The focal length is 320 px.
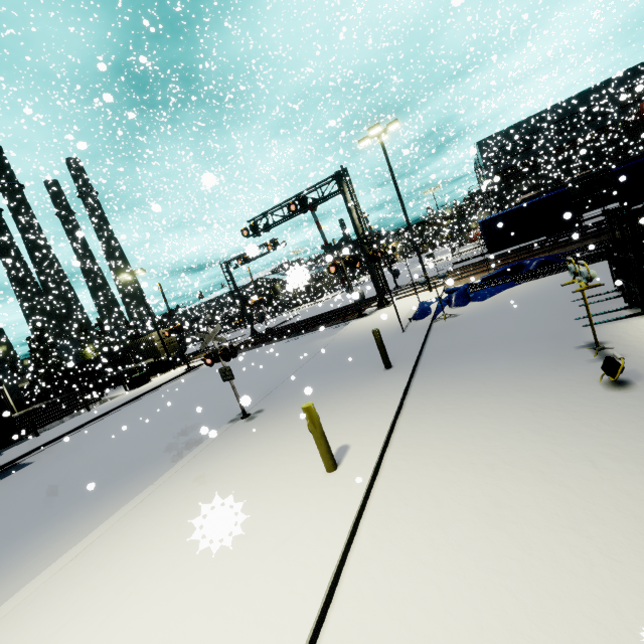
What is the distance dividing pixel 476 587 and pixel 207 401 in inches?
517

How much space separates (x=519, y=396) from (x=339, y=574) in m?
4.09

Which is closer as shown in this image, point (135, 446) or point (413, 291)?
point (135, 446)

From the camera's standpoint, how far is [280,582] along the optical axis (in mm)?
3500

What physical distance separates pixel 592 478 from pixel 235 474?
5.51m

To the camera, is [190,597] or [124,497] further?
[124,497]

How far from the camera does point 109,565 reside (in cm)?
492

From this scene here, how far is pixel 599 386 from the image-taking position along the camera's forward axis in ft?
16.5

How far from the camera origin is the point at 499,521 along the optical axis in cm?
343

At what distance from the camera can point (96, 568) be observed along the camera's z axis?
497 centimetres

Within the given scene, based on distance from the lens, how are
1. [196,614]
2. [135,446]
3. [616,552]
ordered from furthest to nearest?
[135,446] > [196,614] > [616,552]

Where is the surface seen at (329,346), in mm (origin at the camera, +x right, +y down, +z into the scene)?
(350, 1142, 14914)

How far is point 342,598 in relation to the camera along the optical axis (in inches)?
127

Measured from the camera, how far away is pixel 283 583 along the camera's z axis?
137 inches

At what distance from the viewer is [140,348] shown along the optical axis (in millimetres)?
33406

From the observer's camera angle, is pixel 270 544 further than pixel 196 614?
Yes

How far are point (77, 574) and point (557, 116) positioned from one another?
6534 cm

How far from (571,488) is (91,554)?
23.4 ft

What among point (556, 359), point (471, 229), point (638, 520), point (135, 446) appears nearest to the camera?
point (638, 520)

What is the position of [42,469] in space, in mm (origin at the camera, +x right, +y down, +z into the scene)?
(-11565, 6105, 13336)

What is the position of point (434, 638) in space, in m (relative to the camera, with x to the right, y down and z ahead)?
(0.92, 2.58, 2.63)

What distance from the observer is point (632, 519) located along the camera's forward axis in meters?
2.96

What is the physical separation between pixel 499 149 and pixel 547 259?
46.3 m
